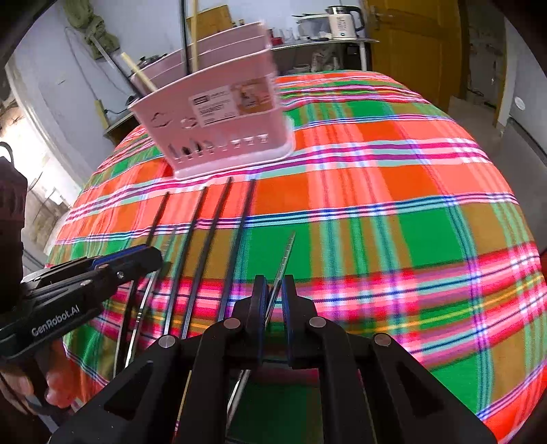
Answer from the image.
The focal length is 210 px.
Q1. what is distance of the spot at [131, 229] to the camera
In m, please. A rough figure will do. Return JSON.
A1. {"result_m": 0.20}

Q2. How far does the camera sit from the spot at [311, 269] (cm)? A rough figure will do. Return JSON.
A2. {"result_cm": 13}

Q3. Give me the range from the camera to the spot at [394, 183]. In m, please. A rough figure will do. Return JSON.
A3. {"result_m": 0.15}

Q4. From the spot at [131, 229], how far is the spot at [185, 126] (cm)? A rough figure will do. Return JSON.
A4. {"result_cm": 13}

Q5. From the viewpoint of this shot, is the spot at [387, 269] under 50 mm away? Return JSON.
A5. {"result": false}

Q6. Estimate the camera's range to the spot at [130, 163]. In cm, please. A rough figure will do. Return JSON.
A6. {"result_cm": 30}

